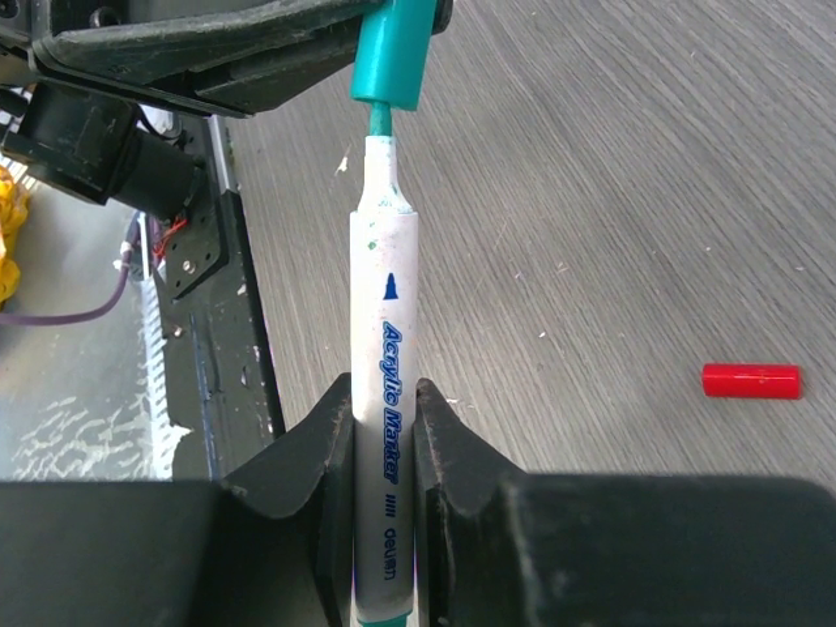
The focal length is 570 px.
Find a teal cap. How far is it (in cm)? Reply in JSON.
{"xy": [395, 38], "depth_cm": 9.6}
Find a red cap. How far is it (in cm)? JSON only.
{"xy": [729, 379], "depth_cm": 20.7}
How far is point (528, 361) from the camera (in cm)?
26.7
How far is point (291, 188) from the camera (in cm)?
41.9
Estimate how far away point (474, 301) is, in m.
0.29
